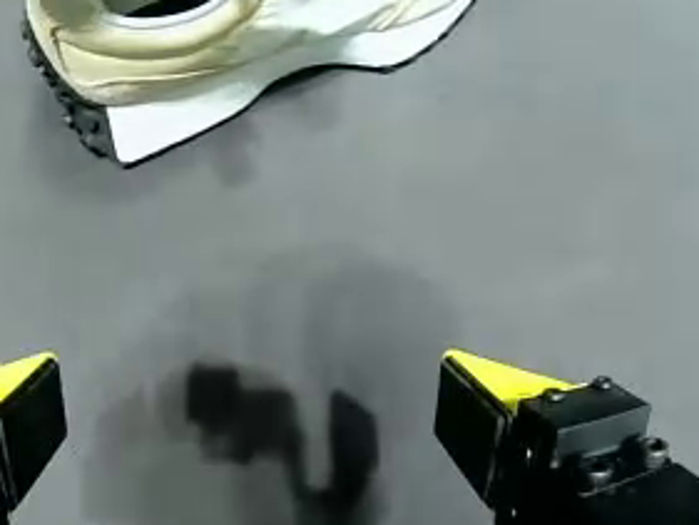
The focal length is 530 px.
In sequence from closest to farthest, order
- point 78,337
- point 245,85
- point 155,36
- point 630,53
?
point 155,36 < point 78,337 < point 245,85 < point 630,53

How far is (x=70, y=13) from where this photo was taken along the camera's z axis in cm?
17.7

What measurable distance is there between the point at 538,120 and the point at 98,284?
255 millimetres

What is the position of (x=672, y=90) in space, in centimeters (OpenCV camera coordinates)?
(23.1, -10.4, 30.4)

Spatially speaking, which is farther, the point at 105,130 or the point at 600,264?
the point at 600,264

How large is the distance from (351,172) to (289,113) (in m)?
0.05

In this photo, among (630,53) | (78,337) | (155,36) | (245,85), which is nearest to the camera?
(155,36)

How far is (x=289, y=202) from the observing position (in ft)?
0.85

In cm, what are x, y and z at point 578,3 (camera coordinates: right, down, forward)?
(16.8, -16.8, 31.1)

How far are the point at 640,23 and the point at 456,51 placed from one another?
0.529 ft

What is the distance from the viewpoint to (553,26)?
0.30 metres

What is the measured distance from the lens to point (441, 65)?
0.29m

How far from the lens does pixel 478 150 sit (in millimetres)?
276

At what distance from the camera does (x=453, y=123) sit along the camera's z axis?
278 millimetres

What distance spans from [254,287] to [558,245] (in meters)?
0.16

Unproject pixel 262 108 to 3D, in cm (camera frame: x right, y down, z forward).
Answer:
(-4.5, -8.2, 26.9)

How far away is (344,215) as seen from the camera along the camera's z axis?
0.26 meters

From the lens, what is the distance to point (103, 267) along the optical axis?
0.789 ft

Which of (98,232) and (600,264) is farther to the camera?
(600,264)

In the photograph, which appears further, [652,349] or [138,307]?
[652,349]

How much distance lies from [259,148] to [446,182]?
0.324ft

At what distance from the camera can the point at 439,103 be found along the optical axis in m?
0.28
